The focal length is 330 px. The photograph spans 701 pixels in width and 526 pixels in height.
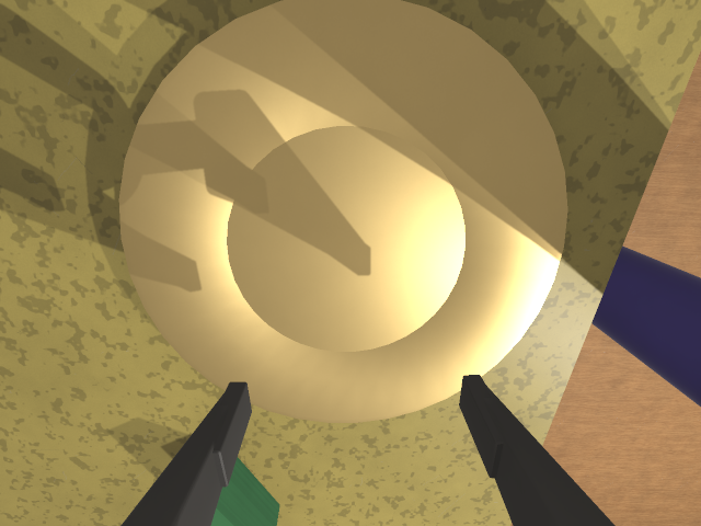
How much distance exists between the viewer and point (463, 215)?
0.595 feet

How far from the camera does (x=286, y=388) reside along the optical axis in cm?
21.3

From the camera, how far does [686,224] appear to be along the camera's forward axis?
0.839 m

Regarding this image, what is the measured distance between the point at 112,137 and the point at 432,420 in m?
0.266

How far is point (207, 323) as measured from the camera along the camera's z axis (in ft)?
0.637

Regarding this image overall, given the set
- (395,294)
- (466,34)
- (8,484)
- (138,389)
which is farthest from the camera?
(8,484)

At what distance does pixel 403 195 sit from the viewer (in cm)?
17.7

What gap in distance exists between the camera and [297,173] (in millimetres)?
171

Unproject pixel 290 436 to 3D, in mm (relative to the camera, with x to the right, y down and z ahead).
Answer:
(-44, 129, 245)

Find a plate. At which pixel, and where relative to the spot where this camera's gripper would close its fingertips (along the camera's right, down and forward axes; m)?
(343, 207), offset (-0.006, -0.086, 0.038)

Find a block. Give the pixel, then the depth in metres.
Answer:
(245, 501), 0.240 metres

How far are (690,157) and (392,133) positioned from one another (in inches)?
39.77

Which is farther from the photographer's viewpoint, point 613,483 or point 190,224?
point 613,483

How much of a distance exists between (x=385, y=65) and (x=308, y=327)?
0.147m

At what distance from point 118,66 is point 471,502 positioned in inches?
15.14

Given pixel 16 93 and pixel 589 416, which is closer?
pixel 16 93

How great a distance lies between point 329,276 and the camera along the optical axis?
193mm

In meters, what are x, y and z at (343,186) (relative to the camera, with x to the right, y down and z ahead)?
(-0.004, -0.040, 0.174)

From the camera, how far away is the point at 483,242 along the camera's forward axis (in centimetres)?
18.5
